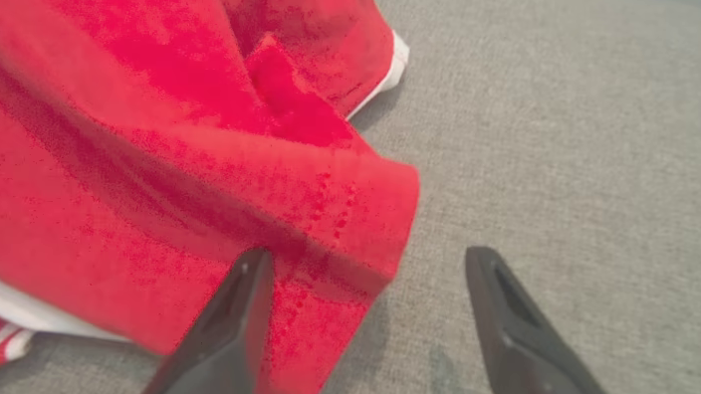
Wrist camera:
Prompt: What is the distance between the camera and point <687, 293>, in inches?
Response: 5.7 inches

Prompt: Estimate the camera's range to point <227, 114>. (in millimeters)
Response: 111 millimeters

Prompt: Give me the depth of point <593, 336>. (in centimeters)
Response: 13.7 centimeters

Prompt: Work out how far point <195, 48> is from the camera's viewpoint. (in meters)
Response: 0.109 meters

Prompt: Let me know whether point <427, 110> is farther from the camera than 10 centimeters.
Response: yes

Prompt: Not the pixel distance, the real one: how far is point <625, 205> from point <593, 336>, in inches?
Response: 2.2 inches

